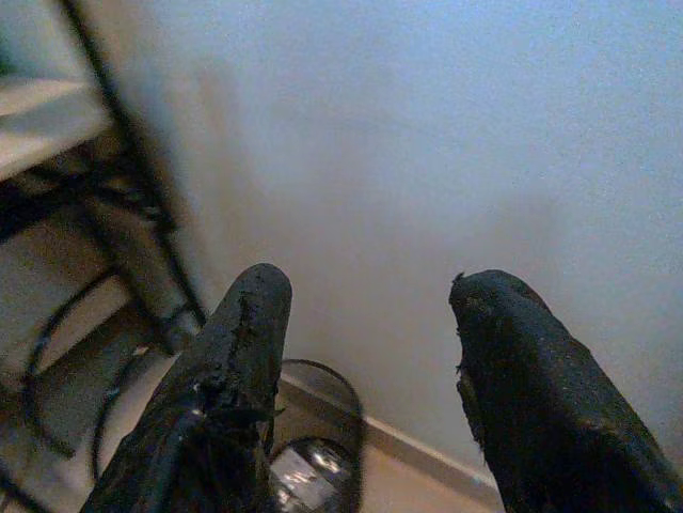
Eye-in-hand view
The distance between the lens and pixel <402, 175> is 40 centimetres.
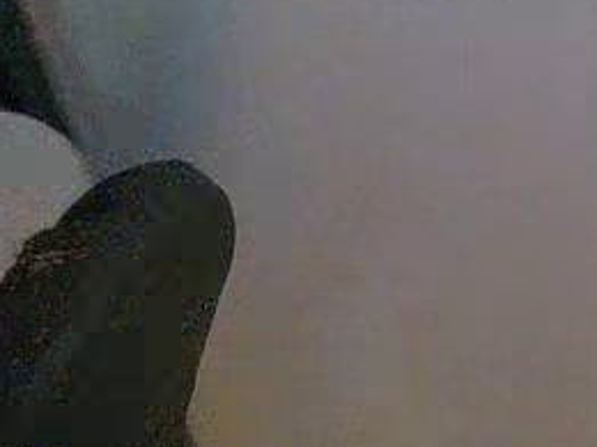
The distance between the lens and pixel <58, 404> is 7 centimetres.
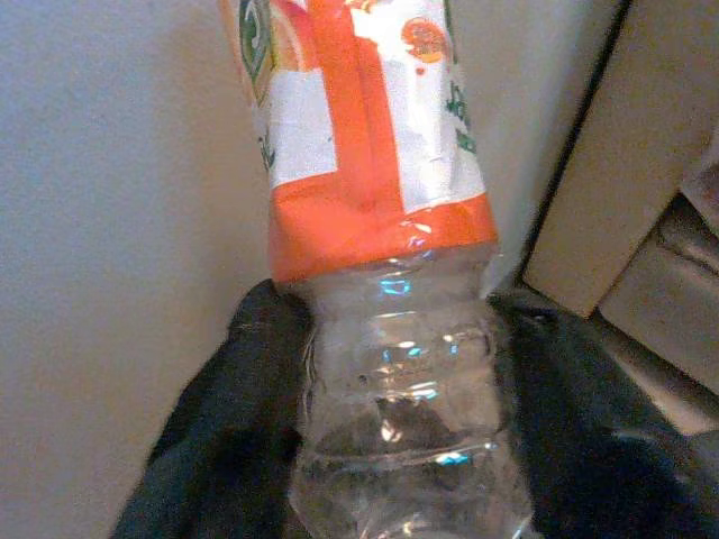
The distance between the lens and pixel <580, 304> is 80 centimetres.
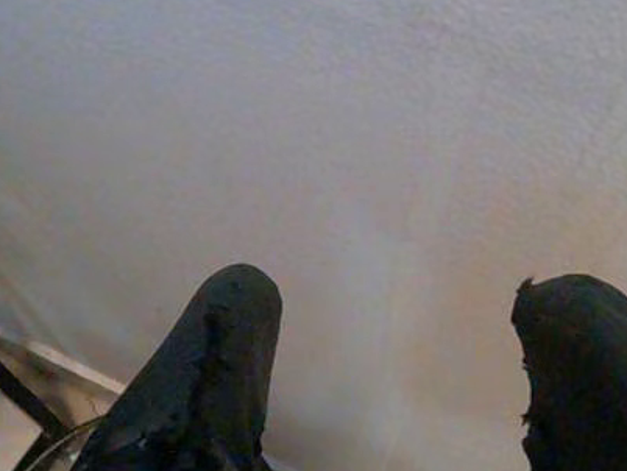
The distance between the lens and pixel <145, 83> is 26 centimetres.
